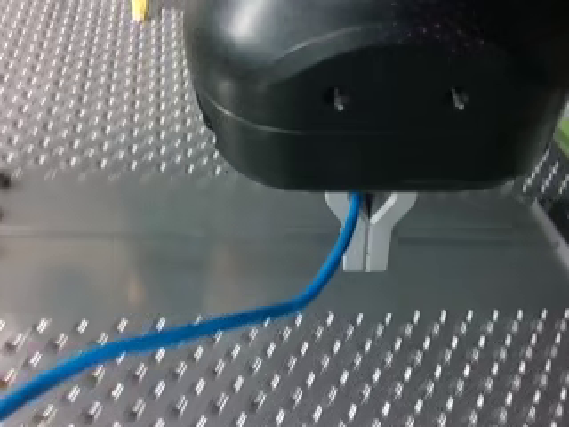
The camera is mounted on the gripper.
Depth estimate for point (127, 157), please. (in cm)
40.9 centimetres

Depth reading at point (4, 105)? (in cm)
42.5 centimetres

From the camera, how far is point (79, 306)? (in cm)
30.7 centimetres

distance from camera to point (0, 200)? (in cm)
35.6 centimetres

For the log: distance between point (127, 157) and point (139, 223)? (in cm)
6.9 centimetres

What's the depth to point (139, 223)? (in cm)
36.2 centimetres

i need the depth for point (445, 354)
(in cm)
32.6 centimetres

